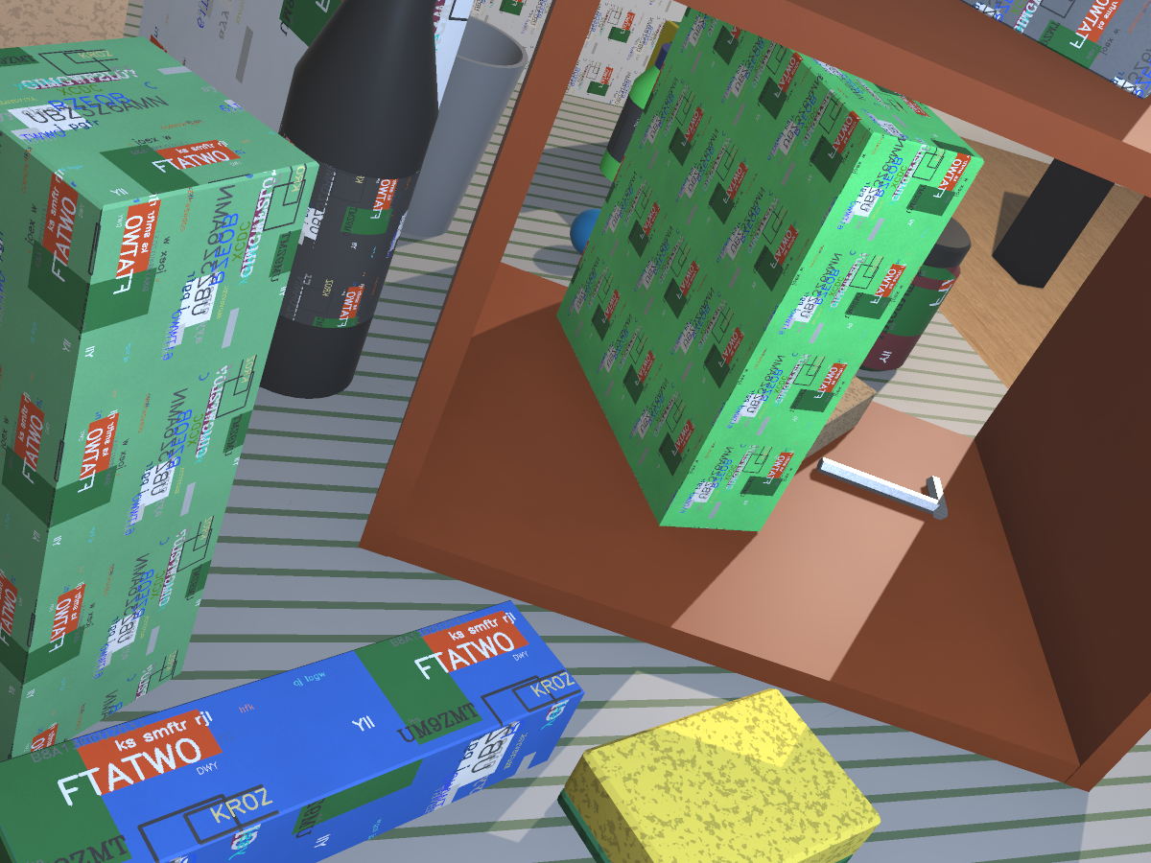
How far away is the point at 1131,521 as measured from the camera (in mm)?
565

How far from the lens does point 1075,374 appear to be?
65.7cm

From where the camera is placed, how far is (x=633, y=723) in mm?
480

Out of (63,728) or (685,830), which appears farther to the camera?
(685,830)

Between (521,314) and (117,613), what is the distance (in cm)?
34.0

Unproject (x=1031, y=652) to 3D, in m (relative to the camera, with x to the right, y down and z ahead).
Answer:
(0.217, 0.105, 0.593)

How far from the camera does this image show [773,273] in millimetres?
500

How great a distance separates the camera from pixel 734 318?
1.715 feet

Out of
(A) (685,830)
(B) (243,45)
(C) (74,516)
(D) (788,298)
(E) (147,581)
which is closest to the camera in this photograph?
(C) (74,516)

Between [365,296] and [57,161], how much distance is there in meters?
0.274

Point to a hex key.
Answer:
(888, 488)

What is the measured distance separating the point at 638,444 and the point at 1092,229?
3742mm

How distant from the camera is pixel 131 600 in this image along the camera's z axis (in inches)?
14.47

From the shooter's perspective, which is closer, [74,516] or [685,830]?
[74,516]

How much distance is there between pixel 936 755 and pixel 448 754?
241 mm

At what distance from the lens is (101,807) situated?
0.331m

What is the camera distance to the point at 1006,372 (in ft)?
9.193

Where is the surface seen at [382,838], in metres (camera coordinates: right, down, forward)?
(-0.062, 0.131, 0.401)
